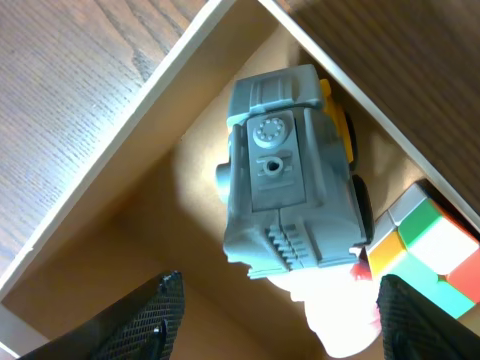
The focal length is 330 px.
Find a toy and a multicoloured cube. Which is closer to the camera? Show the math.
Toy: pixel (294, 195), depth ~ 11.1 cm
Multicoloured cube: pixel (423, 249), depth ~ 17.4 cm
Depths: 11.1 < 17.4
Closer: toy
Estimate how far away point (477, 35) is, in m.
0.174
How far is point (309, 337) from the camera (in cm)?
25.4
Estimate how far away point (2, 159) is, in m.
0.235
